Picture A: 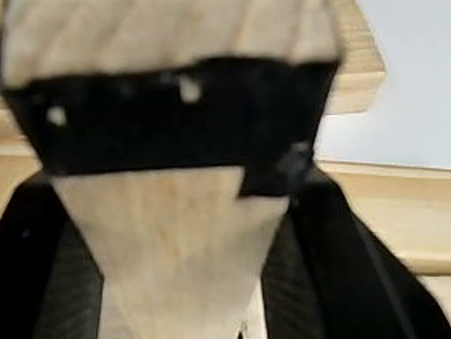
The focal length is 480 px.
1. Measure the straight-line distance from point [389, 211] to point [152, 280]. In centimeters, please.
10 cm
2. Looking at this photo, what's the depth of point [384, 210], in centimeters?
16 cm
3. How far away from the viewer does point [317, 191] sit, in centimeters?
7 cm
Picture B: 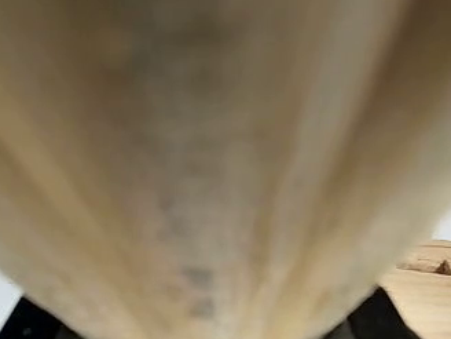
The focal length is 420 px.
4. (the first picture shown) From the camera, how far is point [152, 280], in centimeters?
8 cm
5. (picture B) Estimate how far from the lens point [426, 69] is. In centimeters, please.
5 cm
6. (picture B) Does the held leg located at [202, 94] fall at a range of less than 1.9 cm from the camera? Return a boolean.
false
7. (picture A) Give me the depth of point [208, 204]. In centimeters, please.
6 cm
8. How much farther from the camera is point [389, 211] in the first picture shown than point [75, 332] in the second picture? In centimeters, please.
9 cm
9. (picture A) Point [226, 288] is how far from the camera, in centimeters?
9 cm
